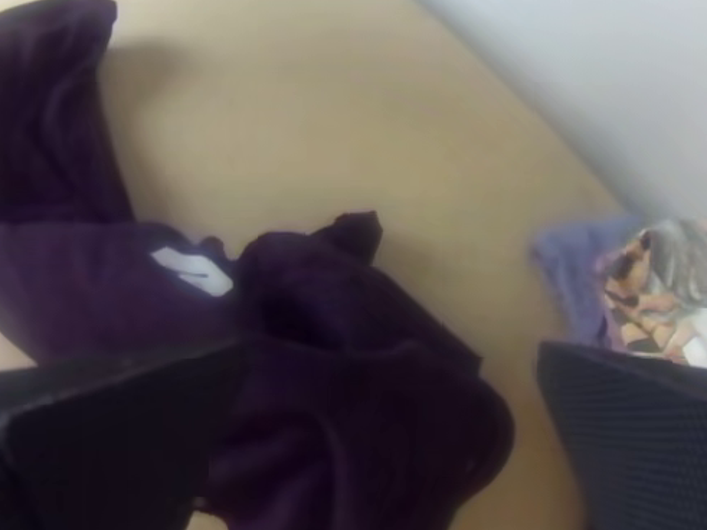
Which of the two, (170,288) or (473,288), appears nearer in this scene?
(170,288)

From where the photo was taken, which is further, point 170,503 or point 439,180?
point 439,180

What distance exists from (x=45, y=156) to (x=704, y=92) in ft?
2.427

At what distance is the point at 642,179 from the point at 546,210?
315mm

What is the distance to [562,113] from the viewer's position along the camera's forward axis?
69.4 cm

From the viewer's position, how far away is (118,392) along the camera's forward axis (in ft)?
0.217

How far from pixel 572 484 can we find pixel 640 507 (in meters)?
0.351

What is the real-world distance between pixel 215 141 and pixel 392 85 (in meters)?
0.194

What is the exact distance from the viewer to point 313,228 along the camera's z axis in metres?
0.380

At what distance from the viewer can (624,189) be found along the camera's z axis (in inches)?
27.11

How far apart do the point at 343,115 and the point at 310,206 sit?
10.4cm

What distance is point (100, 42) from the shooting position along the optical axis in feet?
1.167

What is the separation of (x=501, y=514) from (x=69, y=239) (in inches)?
13.30

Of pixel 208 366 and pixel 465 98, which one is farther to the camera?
pixel 465 98

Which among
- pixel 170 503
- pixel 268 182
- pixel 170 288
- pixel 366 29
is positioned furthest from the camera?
pixel 366 29

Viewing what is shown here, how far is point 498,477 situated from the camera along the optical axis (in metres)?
0.343

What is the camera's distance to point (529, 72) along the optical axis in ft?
2.272

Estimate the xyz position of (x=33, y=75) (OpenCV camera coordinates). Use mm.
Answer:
(-257, -142, 310)

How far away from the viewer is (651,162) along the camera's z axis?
629 millimetres

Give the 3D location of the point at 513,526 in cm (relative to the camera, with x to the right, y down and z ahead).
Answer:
(11.7, 20.4, 32.9)

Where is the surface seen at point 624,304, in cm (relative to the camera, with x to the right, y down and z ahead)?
(21.8, 3.5, 35.8)

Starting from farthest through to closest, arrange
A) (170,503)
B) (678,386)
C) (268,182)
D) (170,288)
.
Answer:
(268,182), (170,288), (170,503), (678,386)

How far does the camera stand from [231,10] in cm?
44.9
